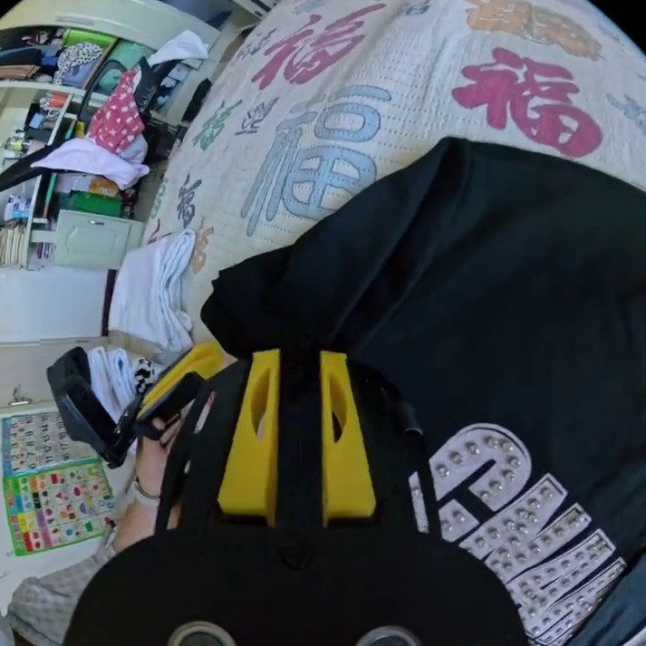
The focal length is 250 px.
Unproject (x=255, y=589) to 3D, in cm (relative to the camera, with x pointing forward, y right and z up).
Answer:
(3.0, -1.2, -5.1)

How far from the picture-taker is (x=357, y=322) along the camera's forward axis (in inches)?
6.23

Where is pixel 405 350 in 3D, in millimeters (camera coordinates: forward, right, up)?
(147, 49, -15)

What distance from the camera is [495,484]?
112 mm

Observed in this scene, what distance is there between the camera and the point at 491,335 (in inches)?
4.84

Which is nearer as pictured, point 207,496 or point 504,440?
point 207,496

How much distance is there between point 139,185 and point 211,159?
7.006ft

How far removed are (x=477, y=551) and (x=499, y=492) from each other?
0.049 m

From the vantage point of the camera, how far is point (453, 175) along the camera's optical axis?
0.131 meters

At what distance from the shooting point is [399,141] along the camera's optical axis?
15.8cm

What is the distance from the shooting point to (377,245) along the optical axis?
15.1 centimetres

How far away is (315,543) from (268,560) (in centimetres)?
1.1

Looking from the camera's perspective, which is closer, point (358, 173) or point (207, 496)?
point (207, 496)

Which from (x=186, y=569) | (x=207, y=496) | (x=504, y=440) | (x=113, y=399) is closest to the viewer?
(x=186, y=569)

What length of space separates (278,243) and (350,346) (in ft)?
0.365

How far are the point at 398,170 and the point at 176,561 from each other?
0.677 ft

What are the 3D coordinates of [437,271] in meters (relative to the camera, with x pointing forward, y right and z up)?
(0.139, 0.065, 0.031)

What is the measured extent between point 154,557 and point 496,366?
0.162m

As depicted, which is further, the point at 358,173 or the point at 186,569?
the point at 358,173

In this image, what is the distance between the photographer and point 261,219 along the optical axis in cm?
22.3

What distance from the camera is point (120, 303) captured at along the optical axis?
352mm

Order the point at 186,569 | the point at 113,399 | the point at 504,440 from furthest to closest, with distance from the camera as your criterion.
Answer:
the point at 113,399 > the point at 504,440 > the point at 186,569

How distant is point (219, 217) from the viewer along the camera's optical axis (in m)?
0.260
